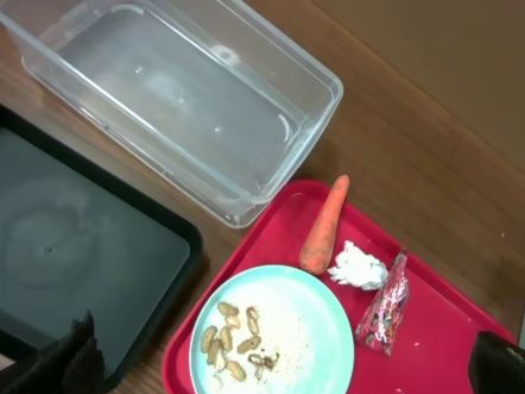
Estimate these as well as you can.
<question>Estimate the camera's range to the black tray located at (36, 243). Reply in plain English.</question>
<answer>Estimated at 389 millimeters.</answer>
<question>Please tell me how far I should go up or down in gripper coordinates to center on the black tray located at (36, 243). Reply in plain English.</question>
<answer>Move the gripper 125 millimeters down.</answer>
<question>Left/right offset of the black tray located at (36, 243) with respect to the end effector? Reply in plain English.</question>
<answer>Roughly 254 millimeters left.</answer>
